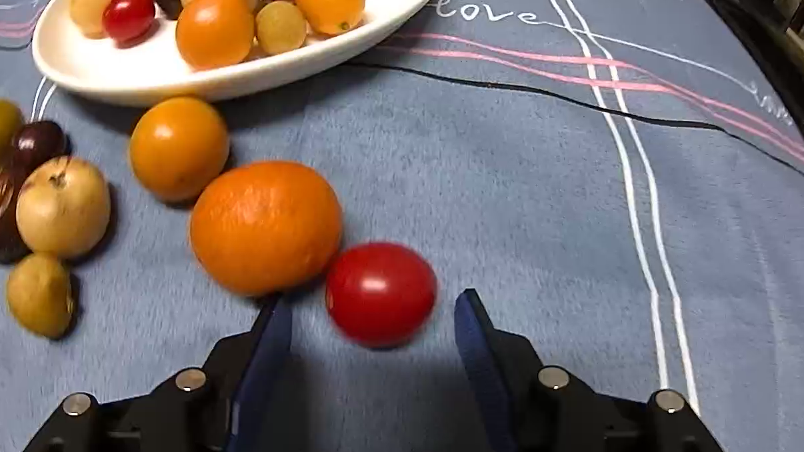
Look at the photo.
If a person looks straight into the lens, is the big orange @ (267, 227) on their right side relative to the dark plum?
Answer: no
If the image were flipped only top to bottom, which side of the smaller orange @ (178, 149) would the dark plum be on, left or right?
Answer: left
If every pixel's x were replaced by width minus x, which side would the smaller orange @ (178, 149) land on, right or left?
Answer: right
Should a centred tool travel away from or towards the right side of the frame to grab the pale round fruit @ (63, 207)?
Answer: away from
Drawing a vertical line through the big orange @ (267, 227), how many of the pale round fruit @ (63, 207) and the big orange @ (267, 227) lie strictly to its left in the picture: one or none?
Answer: one
